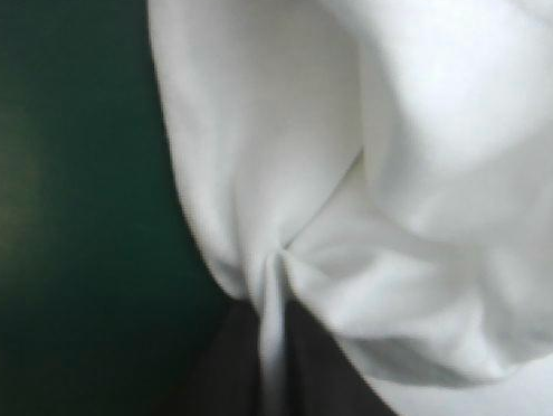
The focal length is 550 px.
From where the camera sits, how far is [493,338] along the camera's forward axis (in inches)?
4.48

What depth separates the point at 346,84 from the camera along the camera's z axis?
0.105 m

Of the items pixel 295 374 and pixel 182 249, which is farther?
pixel 182 249

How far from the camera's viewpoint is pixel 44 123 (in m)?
0.107

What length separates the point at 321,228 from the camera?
0.359 ft

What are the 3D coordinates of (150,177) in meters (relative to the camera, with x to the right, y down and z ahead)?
(-0.026, -0.006, 0.112)

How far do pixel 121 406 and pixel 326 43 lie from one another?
8.8 centimetres

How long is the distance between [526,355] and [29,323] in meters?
0.103

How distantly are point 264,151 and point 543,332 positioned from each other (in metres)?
0.067

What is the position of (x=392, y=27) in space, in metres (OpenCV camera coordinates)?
(0.020, -0.032, 0.098)

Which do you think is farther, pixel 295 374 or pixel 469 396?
pixel 469 396

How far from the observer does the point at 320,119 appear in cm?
10.6

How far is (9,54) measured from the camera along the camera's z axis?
103mm

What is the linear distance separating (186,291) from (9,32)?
0.199 ft

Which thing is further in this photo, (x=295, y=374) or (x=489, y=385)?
(x=489, y=385)

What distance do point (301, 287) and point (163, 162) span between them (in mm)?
37

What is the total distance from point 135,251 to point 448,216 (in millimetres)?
64

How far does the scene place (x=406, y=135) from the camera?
10.2 centimetres

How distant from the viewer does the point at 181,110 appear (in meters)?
0.104

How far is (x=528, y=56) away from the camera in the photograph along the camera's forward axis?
0.106m

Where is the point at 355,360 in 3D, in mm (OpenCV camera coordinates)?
(16, 32, 115)
